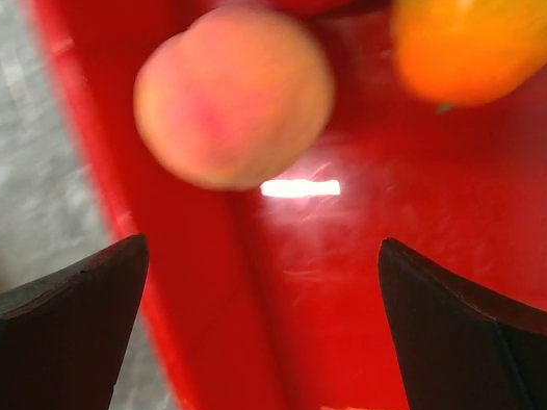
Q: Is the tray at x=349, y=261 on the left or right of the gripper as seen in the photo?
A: Right
